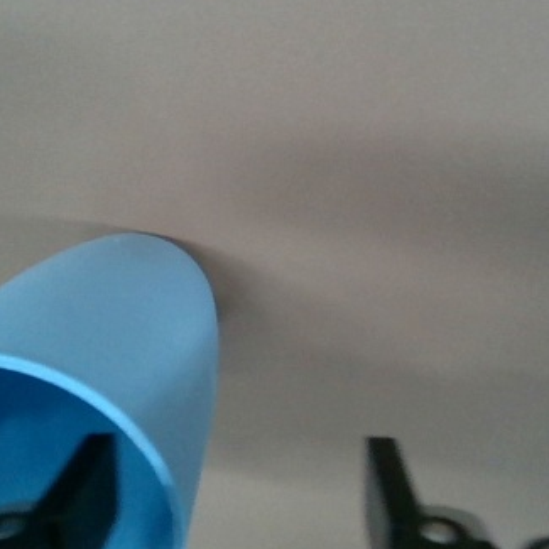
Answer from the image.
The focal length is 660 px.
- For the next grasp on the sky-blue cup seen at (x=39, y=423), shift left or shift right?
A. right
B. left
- B. left
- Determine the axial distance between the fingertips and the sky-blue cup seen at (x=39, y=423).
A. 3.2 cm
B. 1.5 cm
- A. 3.2 cm
